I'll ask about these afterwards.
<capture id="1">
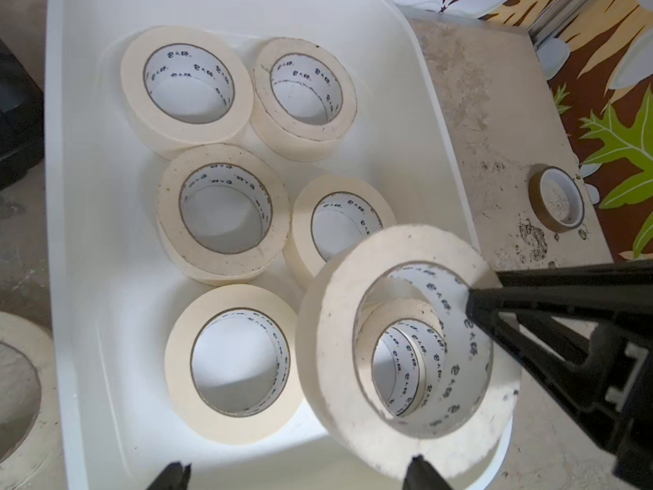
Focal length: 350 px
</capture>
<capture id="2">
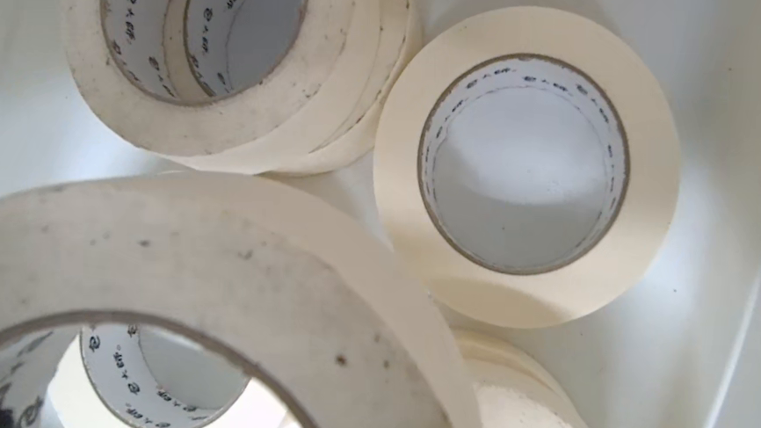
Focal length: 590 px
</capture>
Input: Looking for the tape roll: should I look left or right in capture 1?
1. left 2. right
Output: 1. left
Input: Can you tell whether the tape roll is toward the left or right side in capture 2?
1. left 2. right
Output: 2. right
